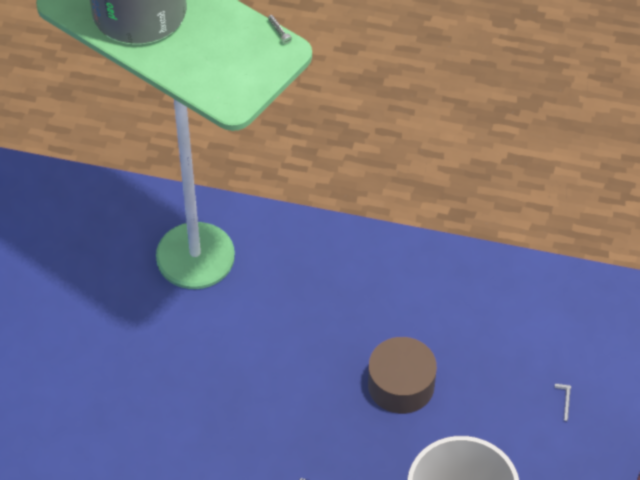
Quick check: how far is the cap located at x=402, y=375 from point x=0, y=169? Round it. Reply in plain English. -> I'd say 0.4 m.
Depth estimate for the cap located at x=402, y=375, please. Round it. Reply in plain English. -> About 1.4 m.
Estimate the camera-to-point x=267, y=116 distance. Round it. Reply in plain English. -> Approximately 2.4 m.
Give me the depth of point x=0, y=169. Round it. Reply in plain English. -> 1.5 m from the camera.
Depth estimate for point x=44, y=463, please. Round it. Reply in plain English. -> The depth is 1.4 m.
